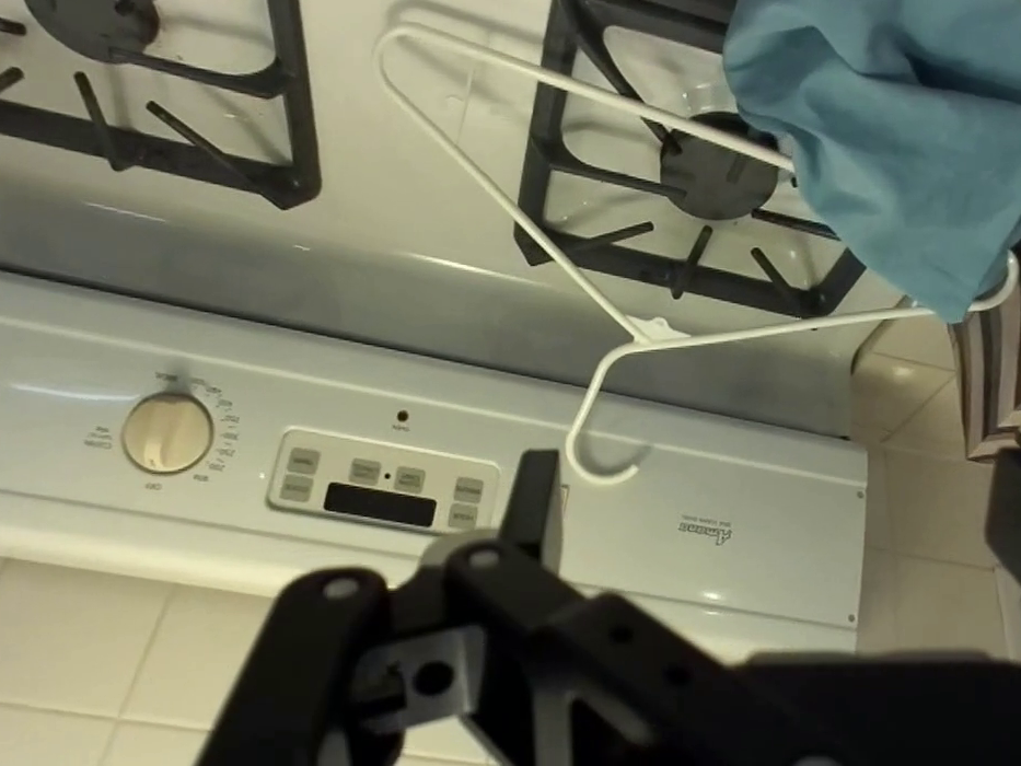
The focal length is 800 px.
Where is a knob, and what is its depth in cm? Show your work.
Position in the image: (170, 419)
Edges: (167, 393), (167, 473)
Apparent size = 473 − 393 = 80 px
True size ≈ 5.3 cm
Distance = focal length × true size / apparent size = 800 × 5.3 / 80 = 53.0 cm
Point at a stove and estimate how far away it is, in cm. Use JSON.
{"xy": [671, 215], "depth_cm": 59.6}
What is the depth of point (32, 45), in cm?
51.4
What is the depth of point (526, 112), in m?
0.518
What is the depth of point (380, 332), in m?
0.635
